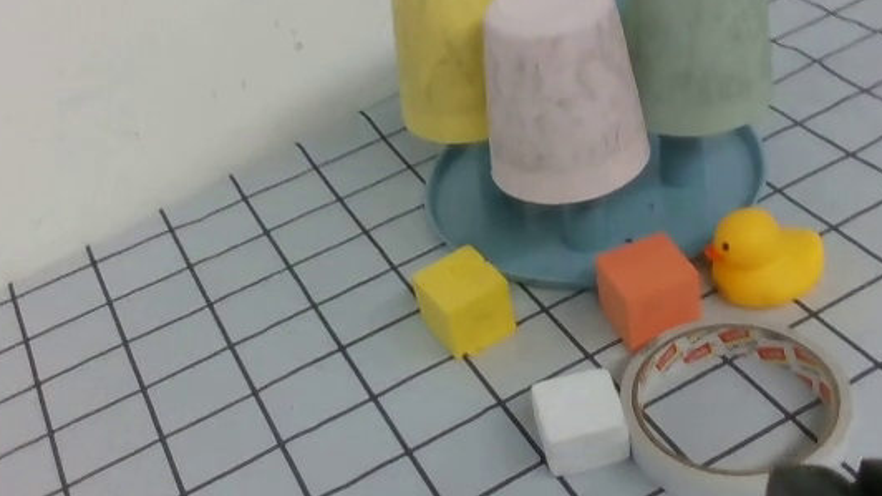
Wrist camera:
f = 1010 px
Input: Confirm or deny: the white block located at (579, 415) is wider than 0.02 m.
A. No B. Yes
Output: B
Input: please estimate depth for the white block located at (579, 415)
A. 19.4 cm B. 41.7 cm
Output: B
